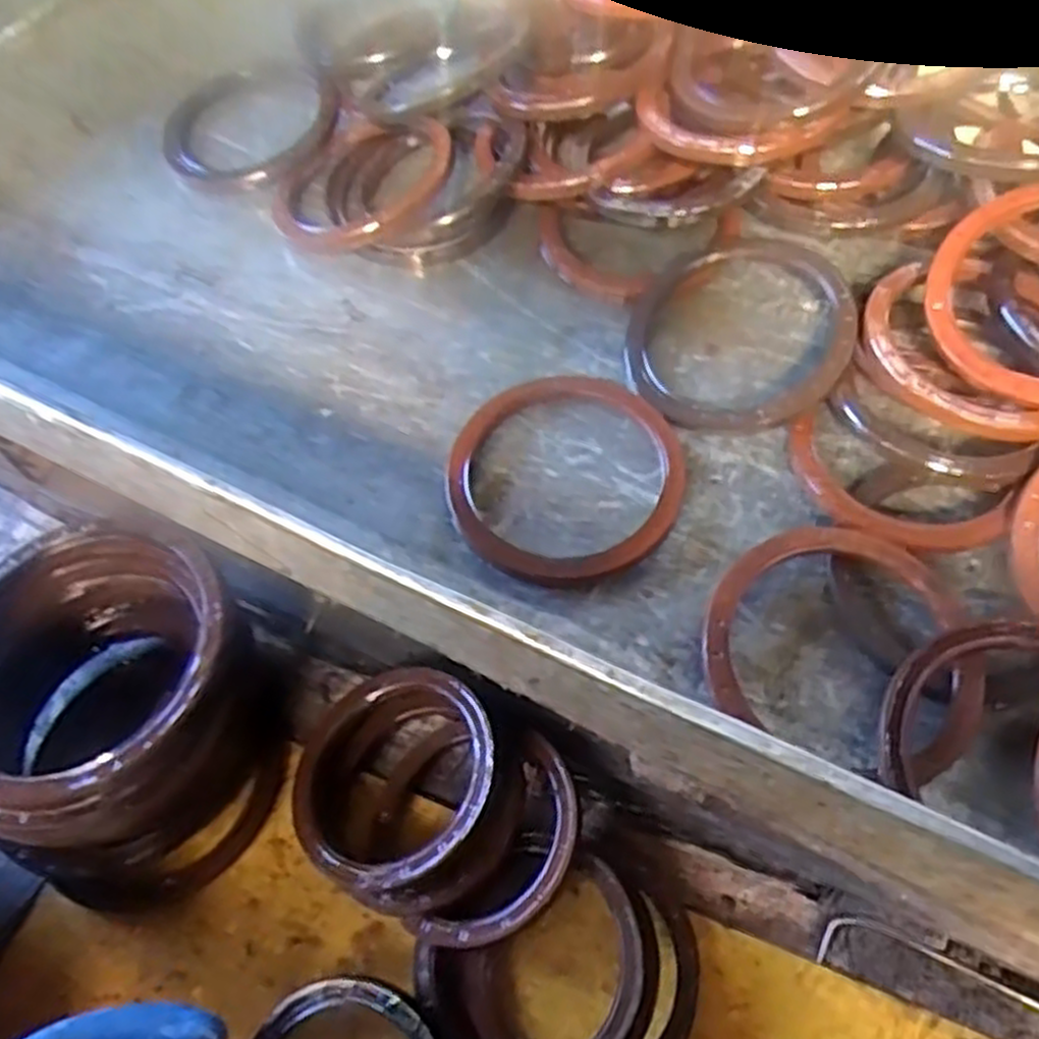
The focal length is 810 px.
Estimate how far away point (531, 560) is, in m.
0.538
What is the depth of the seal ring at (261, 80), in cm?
71.6
